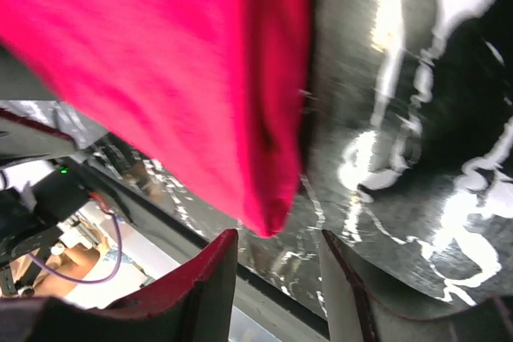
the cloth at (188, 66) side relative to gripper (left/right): Left
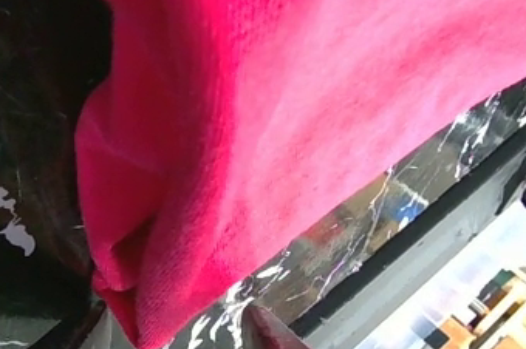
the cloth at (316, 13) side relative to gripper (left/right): Right
